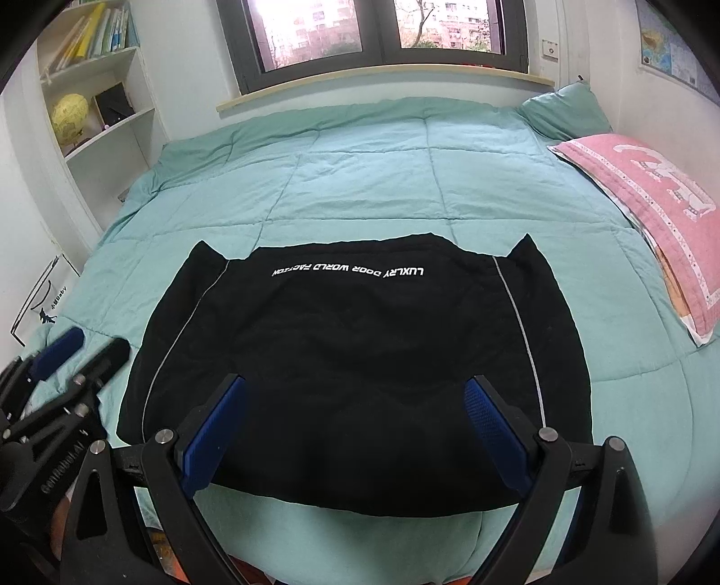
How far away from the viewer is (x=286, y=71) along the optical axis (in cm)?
81.9

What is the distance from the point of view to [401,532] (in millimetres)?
180

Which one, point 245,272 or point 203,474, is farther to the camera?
point 245,272

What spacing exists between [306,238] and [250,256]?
0.504ft

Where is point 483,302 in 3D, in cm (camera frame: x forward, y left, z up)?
(25.4, -12.4, -0.5)

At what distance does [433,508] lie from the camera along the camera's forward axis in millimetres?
164

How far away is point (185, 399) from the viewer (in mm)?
230

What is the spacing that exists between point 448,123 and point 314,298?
82.4 cm

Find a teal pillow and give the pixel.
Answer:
(567, 112)

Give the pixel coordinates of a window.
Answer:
(373, 32)

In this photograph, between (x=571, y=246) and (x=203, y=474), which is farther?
(x=571, y=246)

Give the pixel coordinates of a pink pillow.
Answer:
(652, 211)

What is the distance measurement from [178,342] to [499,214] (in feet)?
1.79

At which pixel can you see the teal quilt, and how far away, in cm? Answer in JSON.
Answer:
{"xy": [360, 171], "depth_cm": 62.1}

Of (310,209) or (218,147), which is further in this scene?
(218,147)

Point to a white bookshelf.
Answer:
(90, 90)

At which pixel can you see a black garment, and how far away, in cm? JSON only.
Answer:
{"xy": [351, 360], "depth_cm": 23.3}

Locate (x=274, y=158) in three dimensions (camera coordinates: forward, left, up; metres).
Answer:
(0.761, 0.260, 0.434)

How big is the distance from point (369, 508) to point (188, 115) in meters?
1.38

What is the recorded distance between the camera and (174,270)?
19.19 inches

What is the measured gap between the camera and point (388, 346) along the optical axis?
0.23 m

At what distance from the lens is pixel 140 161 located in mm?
937

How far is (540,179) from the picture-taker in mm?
508
